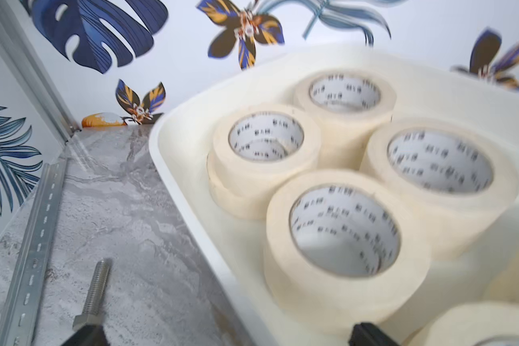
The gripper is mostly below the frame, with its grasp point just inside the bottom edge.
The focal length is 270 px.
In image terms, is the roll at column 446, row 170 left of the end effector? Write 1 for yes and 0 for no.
0
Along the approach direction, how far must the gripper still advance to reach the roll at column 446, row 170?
The roll at column 446, row 170 is 0.154m ahead.
